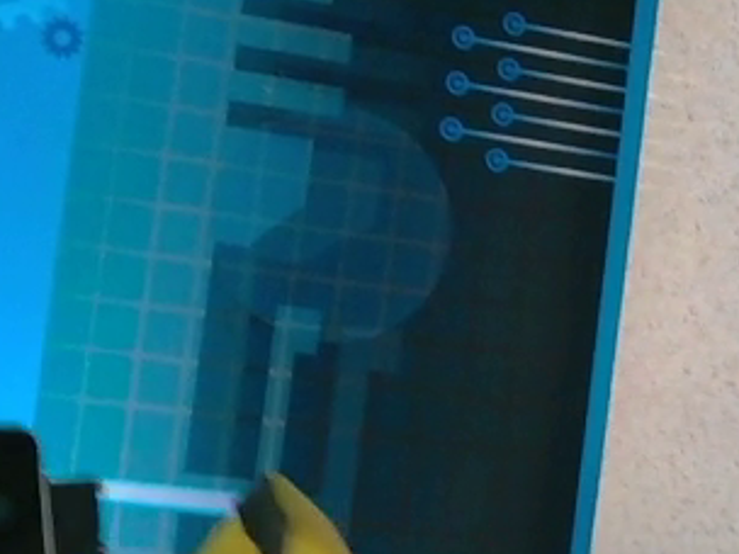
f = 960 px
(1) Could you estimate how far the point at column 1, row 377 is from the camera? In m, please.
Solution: 0.715 metres
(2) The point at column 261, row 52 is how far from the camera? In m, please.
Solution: 0.751 metres
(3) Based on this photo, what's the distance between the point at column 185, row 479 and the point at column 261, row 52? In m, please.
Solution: 0.327 metres
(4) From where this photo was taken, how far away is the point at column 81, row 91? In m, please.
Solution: 0.740 metres
